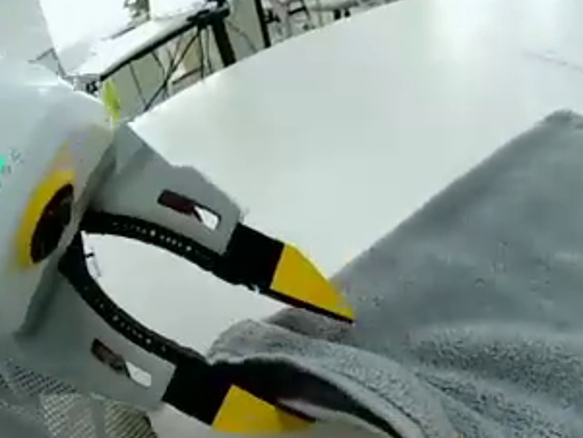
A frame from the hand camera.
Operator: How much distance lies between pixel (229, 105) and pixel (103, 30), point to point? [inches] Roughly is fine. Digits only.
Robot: 123
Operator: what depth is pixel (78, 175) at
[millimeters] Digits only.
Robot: 108
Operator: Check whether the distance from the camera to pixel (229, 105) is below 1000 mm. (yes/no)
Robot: Yes.
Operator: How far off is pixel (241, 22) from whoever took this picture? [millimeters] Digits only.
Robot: 2205
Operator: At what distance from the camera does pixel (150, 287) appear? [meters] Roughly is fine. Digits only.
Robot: 0.33
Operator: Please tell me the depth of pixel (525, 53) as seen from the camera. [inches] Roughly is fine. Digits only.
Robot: 18
